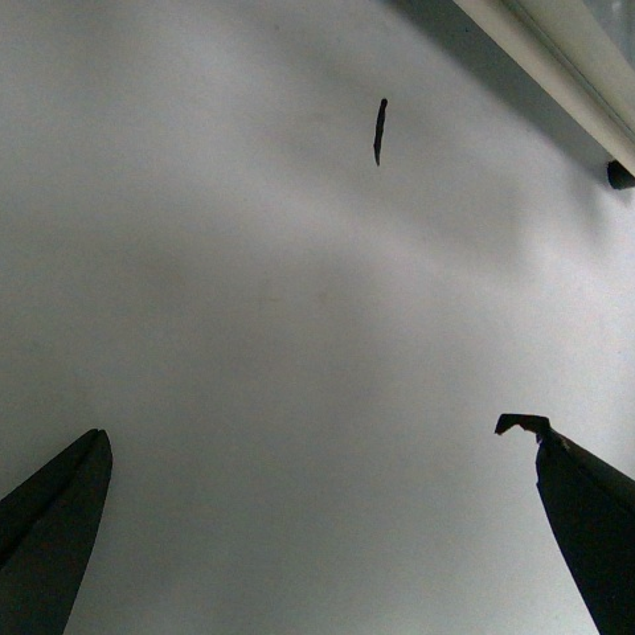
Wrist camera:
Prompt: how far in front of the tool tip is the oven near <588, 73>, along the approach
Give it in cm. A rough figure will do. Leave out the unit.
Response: 11

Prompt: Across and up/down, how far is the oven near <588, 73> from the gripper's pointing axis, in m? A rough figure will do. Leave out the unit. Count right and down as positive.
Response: [0.10, -0.06]

